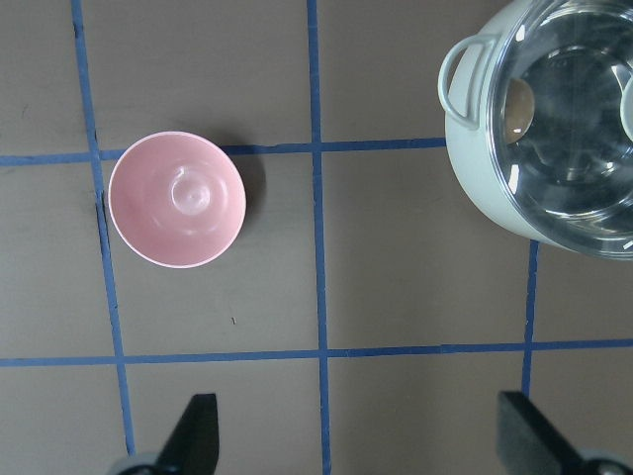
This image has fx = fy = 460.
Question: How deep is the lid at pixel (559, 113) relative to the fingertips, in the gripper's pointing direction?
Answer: 31.0cm

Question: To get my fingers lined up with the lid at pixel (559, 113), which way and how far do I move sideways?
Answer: 22.6cm right

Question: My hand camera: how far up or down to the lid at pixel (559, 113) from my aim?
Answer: 15.1cm up

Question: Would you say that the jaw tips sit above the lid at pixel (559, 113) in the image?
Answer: no

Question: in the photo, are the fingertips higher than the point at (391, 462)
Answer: yes

